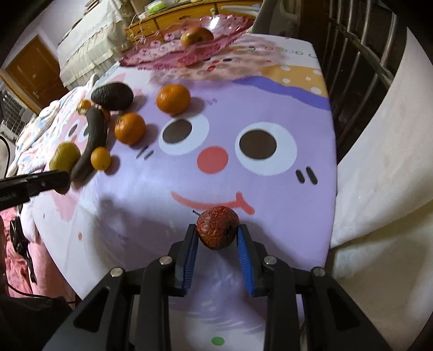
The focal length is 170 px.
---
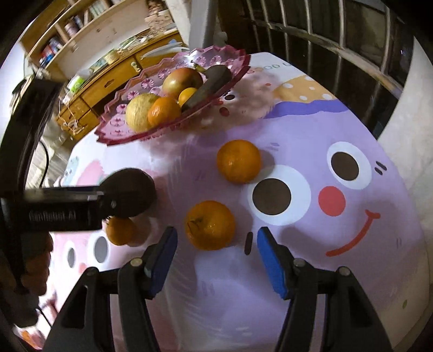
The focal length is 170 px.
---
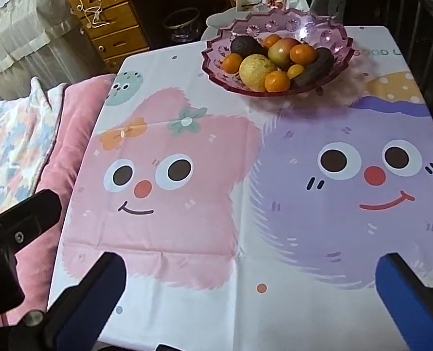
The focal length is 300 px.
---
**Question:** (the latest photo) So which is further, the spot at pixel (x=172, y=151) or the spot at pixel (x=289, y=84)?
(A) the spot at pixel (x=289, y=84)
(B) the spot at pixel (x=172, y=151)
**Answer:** B

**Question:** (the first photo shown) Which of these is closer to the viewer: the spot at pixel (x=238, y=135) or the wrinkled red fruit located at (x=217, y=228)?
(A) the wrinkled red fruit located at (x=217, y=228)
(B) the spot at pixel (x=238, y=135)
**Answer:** A

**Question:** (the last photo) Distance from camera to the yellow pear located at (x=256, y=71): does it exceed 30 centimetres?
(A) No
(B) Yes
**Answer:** B

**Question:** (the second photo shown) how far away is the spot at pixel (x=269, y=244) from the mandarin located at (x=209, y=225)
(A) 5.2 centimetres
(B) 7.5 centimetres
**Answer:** A

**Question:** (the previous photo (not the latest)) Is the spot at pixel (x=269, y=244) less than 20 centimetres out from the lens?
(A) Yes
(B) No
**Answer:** A

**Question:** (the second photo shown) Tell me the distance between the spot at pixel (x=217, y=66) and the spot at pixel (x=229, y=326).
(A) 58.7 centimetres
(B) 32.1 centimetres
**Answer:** B

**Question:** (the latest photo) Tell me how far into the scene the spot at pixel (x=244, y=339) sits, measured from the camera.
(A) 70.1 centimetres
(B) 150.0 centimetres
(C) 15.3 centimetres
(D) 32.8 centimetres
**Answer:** D

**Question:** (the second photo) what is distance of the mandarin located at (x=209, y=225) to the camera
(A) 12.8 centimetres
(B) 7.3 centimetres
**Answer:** A

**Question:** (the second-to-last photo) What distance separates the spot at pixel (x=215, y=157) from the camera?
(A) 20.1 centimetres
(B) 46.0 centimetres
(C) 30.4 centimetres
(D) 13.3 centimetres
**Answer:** A

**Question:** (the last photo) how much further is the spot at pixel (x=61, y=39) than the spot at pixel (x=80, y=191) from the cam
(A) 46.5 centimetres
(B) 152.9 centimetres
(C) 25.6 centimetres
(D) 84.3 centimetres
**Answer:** D

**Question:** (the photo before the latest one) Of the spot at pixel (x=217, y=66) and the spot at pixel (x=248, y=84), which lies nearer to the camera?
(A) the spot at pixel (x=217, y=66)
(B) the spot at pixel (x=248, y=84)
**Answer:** A

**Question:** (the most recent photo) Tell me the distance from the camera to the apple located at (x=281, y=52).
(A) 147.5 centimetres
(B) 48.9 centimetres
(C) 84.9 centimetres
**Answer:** B

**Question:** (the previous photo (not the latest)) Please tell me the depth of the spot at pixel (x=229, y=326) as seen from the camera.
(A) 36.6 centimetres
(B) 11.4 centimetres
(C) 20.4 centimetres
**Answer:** B

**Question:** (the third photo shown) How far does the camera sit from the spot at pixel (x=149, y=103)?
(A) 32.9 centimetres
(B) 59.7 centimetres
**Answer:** B

